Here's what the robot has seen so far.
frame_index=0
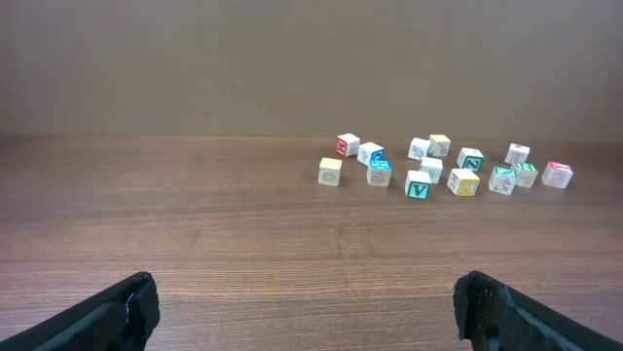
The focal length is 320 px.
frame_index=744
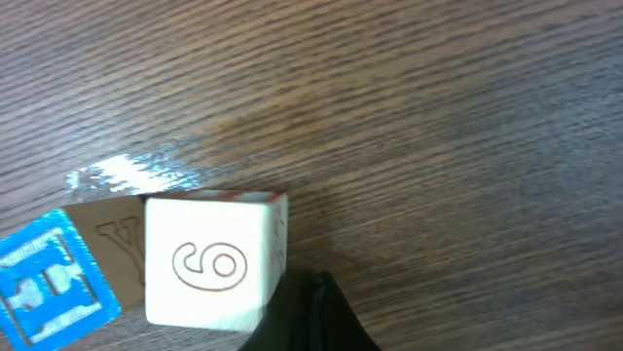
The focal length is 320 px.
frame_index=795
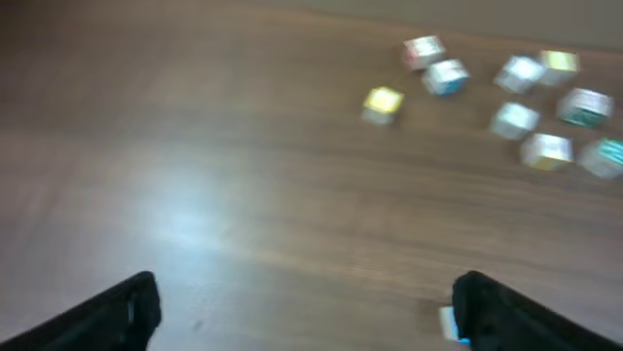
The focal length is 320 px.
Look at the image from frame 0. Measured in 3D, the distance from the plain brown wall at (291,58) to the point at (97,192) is 37.0 cm.
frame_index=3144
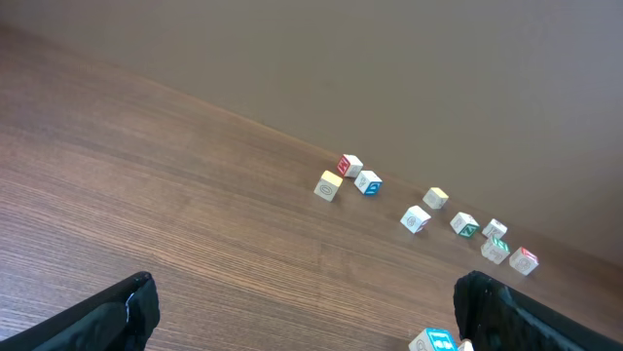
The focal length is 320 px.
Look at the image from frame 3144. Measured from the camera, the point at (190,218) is 33.6 cm away.
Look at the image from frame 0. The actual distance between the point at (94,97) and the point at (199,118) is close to 18.4 cm.
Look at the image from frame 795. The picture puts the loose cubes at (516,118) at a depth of 37.6 cm.
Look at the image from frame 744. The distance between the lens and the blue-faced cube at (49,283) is 7.6 cm.
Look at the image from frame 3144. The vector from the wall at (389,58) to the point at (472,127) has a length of 21.6 cm.
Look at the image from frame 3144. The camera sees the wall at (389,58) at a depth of 55.3 cm.
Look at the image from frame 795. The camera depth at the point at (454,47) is 45.9 cm.
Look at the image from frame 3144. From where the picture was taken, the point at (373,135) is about 62.5 cm away.
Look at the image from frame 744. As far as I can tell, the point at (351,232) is 10.0 cm from the camera.
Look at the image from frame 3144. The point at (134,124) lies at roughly 44.1 cm from the camera.
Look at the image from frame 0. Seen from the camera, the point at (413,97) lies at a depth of 61.2 cm.
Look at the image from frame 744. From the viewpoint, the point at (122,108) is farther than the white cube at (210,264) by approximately 3.3 cm.
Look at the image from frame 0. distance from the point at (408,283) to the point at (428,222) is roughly 11.6 cm
